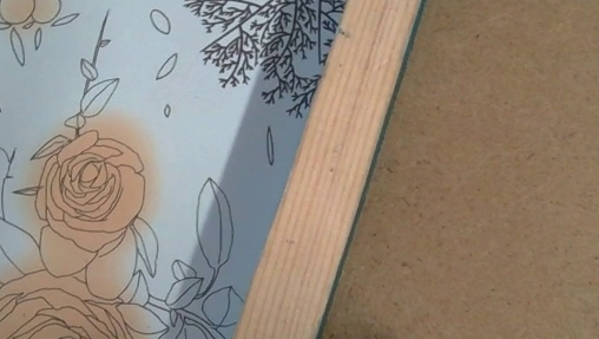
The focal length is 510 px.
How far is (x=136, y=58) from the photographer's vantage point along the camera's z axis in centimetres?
12.5

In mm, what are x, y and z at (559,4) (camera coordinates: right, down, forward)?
(57, -36, 116)

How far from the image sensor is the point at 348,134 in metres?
0.100

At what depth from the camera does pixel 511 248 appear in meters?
0.104

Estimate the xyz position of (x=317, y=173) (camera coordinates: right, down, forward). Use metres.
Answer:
(0.003, 0.001, 0.098)

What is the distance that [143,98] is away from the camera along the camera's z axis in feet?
0.403

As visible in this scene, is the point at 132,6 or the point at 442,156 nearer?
the point at 442,156

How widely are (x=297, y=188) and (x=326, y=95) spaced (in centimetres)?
1.9

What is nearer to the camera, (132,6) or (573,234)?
(573,234)

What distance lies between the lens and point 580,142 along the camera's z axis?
0.109 metres

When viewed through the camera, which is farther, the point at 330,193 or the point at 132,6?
the point at 132,6

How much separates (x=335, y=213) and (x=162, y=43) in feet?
0.209

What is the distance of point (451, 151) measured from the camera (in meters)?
0.108

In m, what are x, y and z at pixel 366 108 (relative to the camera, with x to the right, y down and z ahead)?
(0.013, -0.012, 0.101)

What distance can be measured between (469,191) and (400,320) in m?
0.030

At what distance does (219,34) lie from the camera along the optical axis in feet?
0.415

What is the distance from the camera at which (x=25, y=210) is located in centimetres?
11.7

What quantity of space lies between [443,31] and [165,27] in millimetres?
66

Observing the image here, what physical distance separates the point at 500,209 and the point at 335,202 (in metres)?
0.035

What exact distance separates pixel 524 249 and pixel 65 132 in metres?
0.106

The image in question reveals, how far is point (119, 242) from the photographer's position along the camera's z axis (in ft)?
0.377
